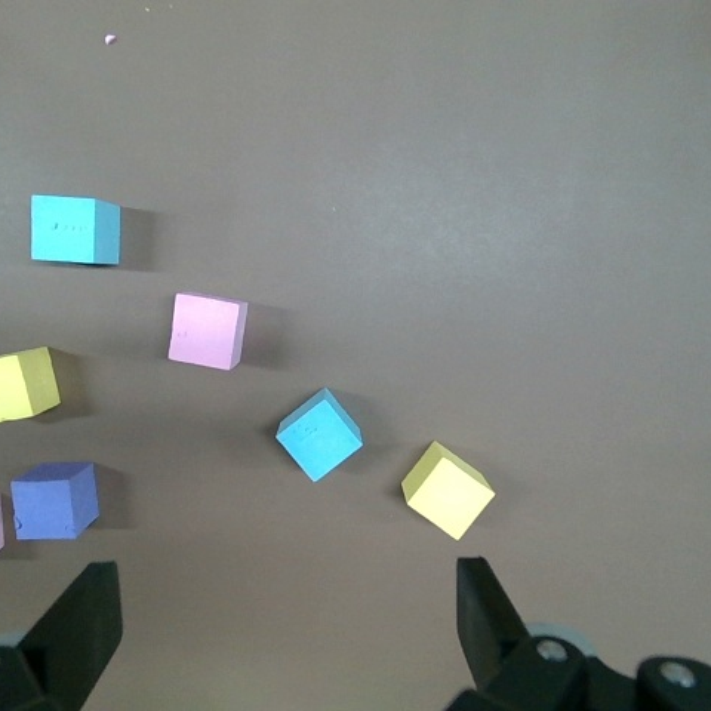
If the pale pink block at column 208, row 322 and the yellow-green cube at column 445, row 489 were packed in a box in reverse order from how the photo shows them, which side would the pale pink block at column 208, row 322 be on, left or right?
Right.
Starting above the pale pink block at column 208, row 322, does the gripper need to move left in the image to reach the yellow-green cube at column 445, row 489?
No.
